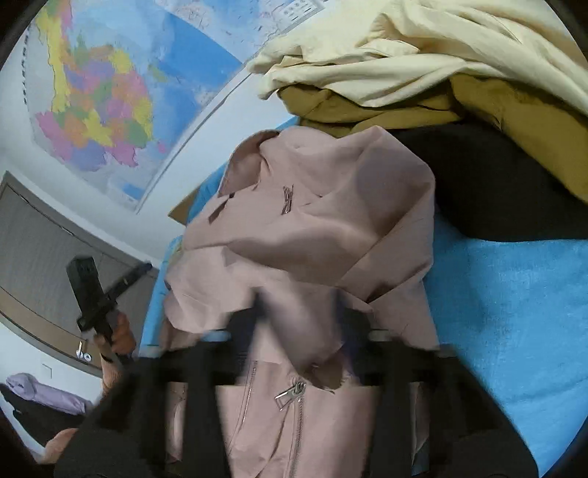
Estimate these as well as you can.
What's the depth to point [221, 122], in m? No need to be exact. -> 0.35 m.
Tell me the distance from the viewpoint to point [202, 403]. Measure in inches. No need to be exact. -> 2 in.
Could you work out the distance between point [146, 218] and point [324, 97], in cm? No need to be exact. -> 86 cm.
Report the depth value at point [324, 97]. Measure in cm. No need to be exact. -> 16 cm.
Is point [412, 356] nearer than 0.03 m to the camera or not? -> No.
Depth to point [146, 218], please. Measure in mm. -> 768 mm.
